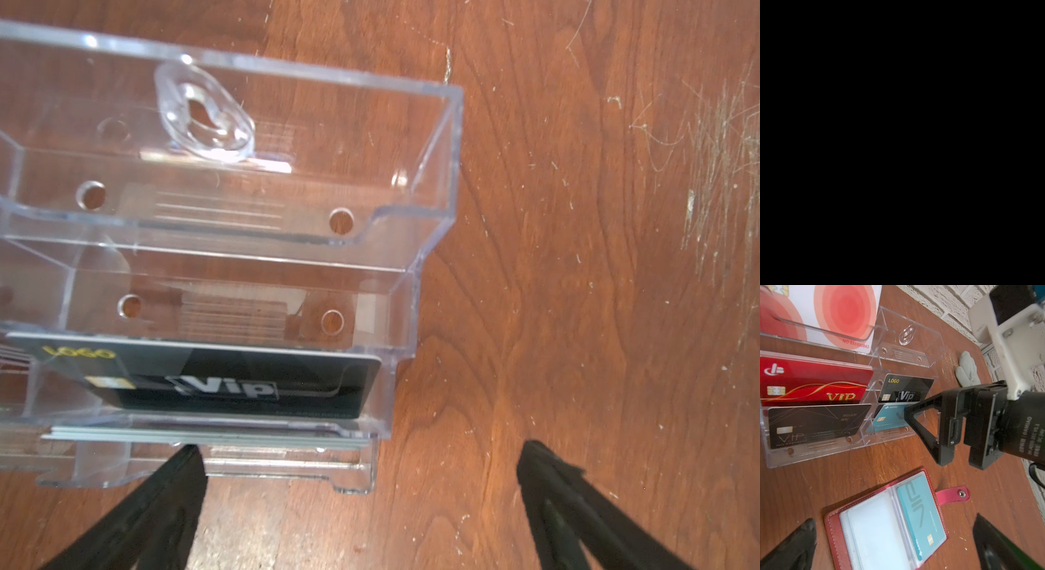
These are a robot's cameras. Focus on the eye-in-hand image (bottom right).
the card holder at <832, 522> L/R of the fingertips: left
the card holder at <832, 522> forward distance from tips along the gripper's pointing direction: 4.2 centimetres
